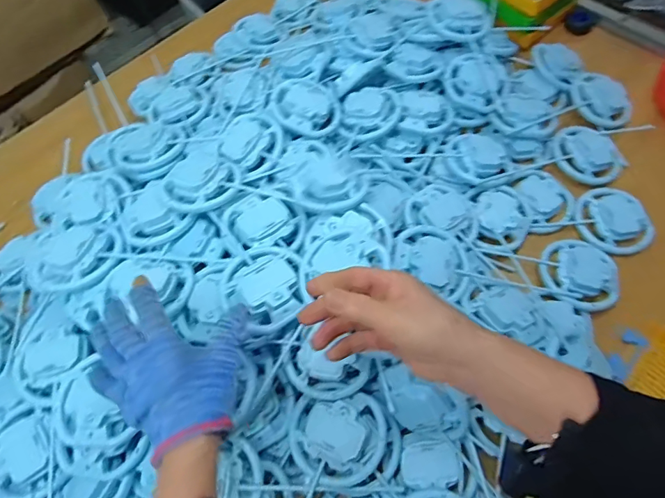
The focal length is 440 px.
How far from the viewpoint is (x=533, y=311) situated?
0.56 m

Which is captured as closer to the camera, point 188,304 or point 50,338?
point 188,304

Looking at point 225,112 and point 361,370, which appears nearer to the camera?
point 361,370

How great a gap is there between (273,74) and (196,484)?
1.991 ft

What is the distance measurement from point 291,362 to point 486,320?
23.4cm

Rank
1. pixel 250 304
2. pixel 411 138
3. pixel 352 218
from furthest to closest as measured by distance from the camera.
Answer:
pixel 411 138 > pixel 352 218 > pixel 250 304

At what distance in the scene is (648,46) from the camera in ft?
2.60

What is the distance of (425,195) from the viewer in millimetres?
603

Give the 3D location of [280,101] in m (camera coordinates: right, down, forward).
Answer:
(-0.076, -0.221, 0.648)

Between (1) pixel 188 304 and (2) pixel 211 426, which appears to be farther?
(1) pixel 188 304

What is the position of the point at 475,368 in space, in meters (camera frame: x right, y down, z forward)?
(0.105, 0.087, 0.329)

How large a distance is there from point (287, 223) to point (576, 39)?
0.72 m

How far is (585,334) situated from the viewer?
0.56 meters

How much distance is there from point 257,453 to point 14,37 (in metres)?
1.15

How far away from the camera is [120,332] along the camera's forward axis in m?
0.40

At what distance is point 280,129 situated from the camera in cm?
61.8

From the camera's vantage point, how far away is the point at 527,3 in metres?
0.73

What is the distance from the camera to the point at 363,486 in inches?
20.50

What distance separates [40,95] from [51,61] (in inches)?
4.79

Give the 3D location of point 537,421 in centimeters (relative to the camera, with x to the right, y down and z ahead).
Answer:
(14.8, 12.4, 32.6)

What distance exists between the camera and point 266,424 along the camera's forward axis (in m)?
0.53

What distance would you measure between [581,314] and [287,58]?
596 millimetres

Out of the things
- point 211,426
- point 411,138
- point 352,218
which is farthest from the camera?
point 411,138
